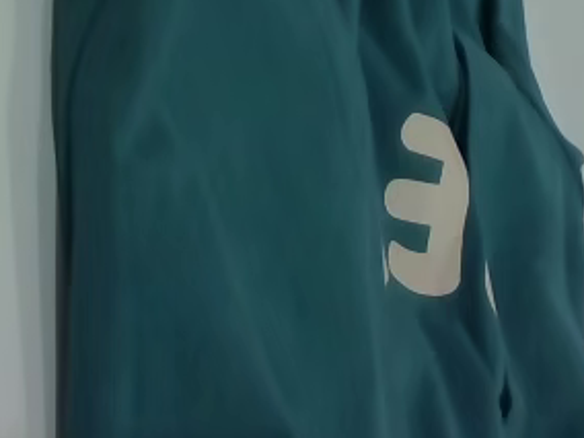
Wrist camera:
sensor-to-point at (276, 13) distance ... 27.6 cm
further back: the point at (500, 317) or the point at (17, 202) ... the point at (500, 317)
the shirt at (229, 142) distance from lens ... 25.4 cm
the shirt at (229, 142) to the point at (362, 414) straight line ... 7.0 cm
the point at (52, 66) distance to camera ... 22.3 cm
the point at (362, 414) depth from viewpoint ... 28.2 cm
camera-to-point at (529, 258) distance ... 43.6 cm
